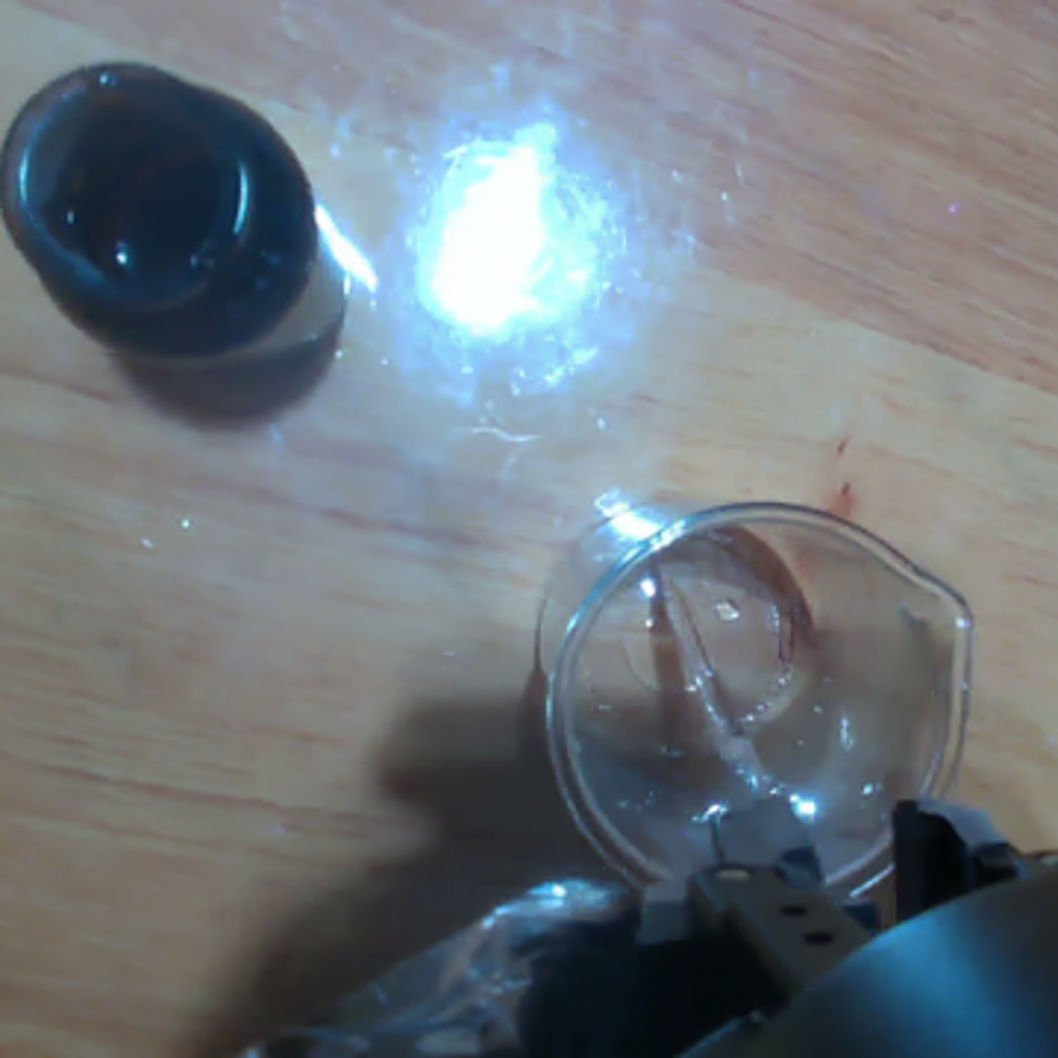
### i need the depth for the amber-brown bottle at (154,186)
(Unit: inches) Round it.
The amber-brown bottle at (154,186) appears at a camera distance of 9 in.

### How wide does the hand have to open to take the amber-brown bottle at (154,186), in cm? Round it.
The breadth of the amber-brown bottle at (154,186) is about 5 cm.

